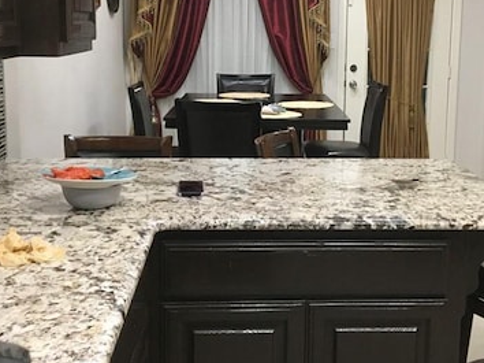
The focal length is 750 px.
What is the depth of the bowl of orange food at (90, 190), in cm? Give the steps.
Opposite edges: (45, 174), (132, 180)
Physical span: about 22.6 cm
Span in the image = sqrt((132 - 45)^2 + (180 - 174)^2) = 87 px
Distance = focal length * physical span / span in the image = 750 * 22.6 / 87 = 194.8 cm
